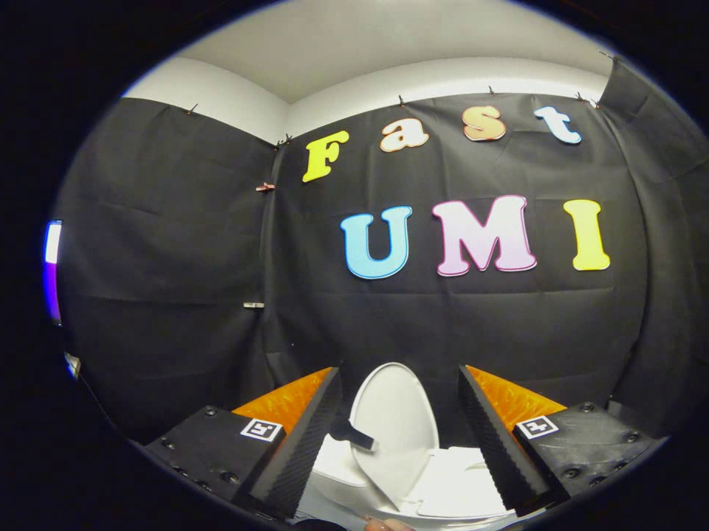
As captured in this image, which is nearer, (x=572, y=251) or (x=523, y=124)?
(x=572, y=251)

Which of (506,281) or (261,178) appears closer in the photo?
(506,281)

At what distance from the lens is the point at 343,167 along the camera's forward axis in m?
1.170

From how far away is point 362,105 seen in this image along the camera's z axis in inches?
51.88

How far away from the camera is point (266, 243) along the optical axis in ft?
4.265

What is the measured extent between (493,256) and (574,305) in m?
0.366

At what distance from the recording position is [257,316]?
48.01 inches

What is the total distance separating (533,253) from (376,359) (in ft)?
2.504

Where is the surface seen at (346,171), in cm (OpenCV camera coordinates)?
(-6.1, -54.6, 115.0)

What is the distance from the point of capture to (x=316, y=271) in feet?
3.581

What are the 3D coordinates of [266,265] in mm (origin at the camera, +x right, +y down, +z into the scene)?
(-487, -2, 1273)

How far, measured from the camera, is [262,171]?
140.4cm

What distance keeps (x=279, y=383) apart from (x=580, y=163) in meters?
1.959

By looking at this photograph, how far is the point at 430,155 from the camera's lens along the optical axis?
953 millimetres

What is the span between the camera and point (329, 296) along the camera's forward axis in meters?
1.042

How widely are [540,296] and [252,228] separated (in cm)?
140.5

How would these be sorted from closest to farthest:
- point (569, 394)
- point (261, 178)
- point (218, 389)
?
1. point (569, 394)
2. point (218, 389)
3. point (261, 178)
